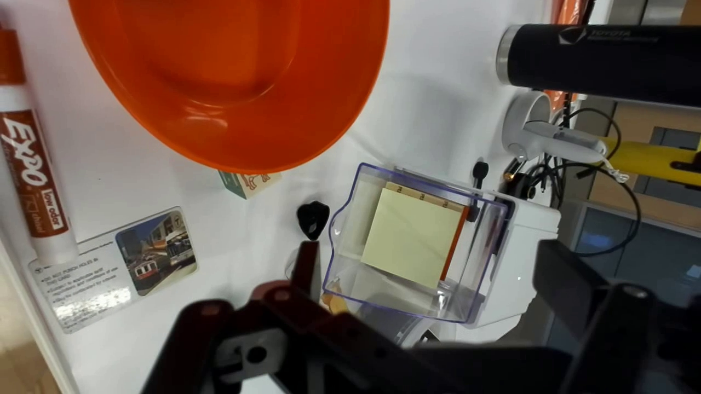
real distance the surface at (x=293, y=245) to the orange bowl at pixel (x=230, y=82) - 0.151 m.
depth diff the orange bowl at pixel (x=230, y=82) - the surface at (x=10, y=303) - 0.051 m.
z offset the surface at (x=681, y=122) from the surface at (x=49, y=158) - 2.834 m.
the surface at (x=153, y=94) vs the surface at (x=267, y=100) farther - The surface at (x=267, y=100).
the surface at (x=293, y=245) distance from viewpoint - 0.356 m.
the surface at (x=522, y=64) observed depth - 0.473 m.
